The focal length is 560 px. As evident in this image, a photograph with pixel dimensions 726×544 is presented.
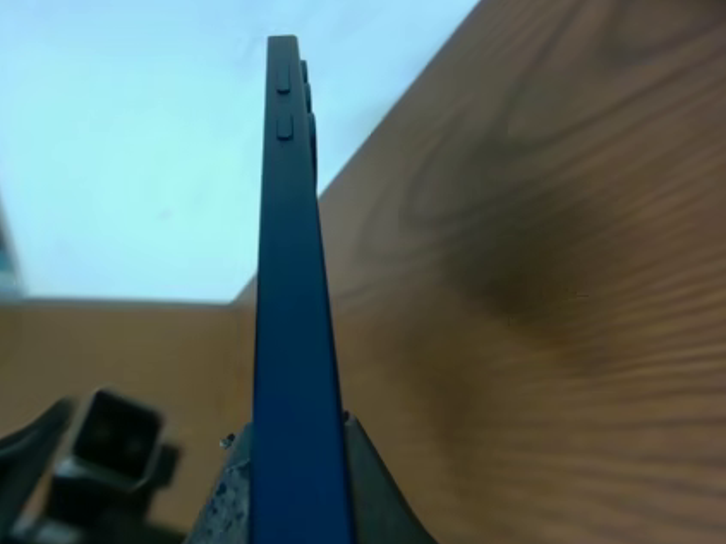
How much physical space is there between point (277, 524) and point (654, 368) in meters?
0.258

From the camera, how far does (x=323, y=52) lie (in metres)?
0.428

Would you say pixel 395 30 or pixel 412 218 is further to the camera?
pixel 412 218

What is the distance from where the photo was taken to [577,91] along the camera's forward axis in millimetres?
325

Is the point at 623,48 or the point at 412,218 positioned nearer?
the point at 623,48

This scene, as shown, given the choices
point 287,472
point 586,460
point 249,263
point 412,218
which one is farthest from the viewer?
point 249,263

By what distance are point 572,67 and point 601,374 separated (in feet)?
0.555

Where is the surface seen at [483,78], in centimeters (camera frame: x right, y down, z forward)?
(8.2, -13.5, 39.9)

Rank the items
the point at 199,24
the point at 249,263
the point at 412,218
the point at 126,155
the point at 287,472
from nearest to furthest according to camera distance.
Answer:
the point at 287,472
the point at 199,24
the point at 412,218
the point at 126,155
the point at 249,263

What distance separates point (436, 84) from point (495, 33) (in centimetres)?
6.9

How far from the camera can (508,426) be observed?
14.15 inches

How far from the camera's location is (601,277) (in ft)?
1.002

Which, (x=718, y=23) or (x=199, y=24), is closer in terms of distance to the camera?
(x=718, y=23)

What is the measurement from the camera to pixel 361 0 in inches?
15.23

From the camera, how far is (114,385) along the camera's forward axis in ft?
2.834

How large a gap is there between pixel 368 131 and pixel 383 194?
7.0 cm

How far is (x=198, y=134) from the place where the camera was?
1.673 feet

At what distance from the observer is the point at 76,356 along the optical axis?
0.845 metres

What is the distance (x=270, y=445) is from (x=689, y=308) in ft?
0.813

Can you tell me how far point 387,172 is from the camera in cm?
51.4

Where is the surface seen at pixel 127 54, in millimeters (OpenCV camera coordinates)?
(-179, -167, 400)

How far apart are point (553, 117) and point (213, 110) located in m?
0.284

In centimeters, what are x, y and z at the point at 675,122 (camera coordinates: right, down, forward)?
(14.1, -6.8, 27.4)
